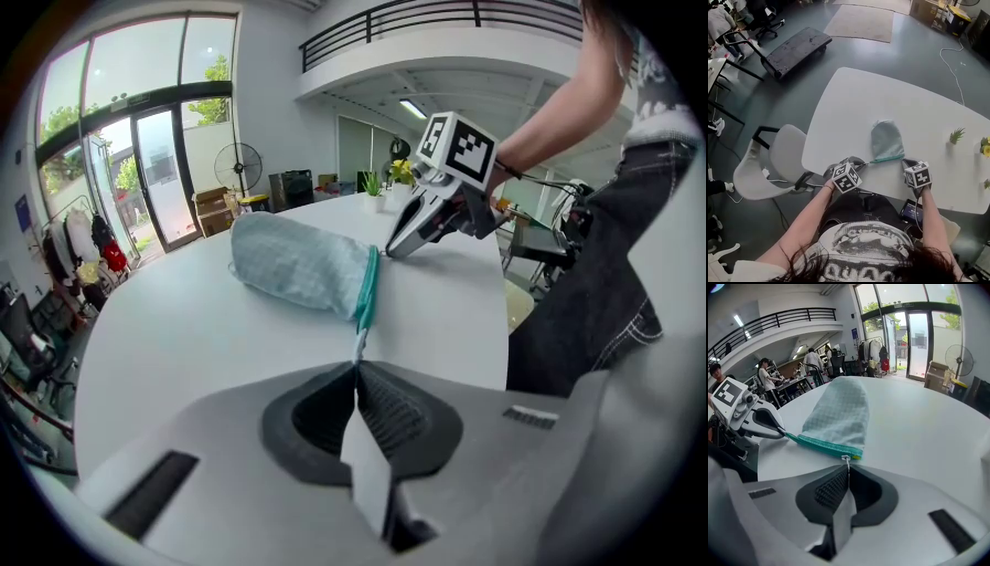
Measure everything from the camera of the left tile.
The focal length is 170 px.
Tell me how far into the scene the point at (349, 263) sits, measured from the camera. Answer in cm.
Roughly 19.8 cm from the viewpoint.
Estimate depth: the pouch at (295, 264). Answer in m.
The pouch at (295, 264) sits about 0.161 m away.
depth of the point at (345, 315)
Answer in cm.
Somewhere near 15.7 cm.
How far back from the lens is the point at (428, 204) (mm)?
Looks like 187 mm.
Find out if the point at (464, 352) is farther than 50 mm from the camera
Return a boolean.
True
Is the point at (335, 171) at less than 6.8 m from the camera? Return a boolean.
True
